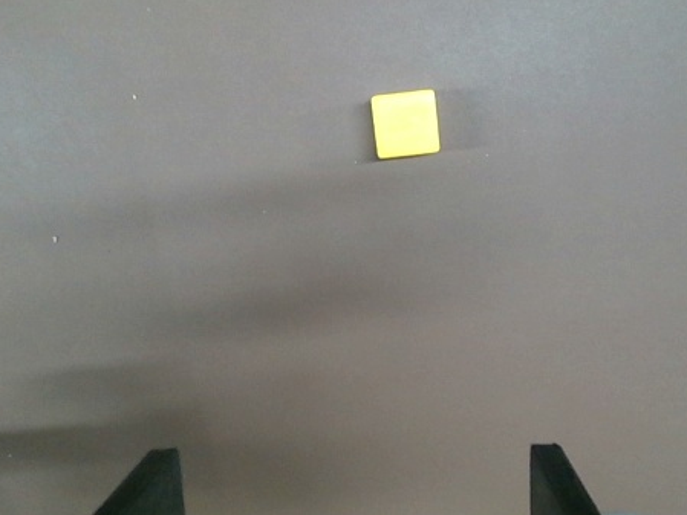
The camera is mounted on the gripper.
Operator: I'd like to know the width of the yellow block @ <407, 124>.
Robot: approximately 4.9 cm
